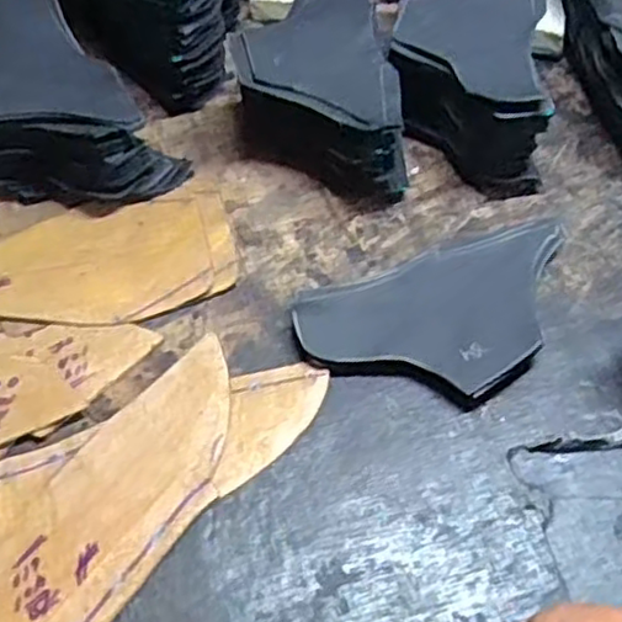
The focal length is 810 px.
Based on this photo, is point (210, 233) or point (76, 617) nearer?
point (76, 617)

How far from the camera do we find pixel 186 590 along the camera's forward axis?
0.334 m

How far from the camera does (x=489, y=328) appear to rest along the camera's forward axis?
398mm

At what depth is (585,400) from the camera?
38.9cm

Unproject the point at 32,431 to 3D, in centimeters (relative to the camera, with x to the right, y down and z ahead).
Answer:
(-12.9, 5.6, 37.4)

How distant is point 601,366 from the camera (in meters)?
0.402

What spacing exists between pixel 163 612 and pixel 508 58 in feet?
1.091

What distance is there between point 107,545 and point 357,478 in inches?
4.36

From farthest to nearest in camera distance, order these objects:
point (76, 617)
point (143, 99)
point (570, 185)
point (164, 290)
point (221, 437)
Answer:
point (143, 99) → point (570, 185) → point (164, 290) → point (221, 437) → point (76, 617)

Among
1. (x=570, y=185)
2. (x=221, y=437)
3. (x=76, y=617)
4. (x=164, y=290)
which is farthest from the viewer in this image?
(x=570, y=185)

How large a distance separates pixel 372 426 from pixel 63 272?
0.189 meters

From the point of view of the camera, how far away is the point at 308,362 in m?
0.397

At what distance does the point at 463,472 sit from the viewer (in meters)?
0.366

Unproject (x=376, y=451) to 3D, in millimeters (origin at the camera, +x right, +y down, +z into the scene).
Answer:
(30, 64, 372)

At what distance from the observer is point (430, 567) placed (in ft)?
1.116

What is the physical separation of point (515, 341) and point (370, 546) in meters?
0.121

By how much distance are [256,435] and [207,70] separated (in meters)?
0.257

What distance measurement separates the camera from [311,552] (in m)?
0.343

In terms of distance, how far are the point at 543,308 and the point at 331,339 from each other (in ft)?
0.376

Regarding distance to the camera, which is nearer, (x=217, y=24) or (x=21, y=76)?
(x=21, y=76)

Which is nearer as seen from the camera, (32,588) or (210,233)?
(32,588)

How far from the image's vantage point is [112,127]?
0.419 m

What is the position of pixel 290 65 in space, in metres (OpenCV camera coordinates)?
(-0.012, -0.141, 0.458)
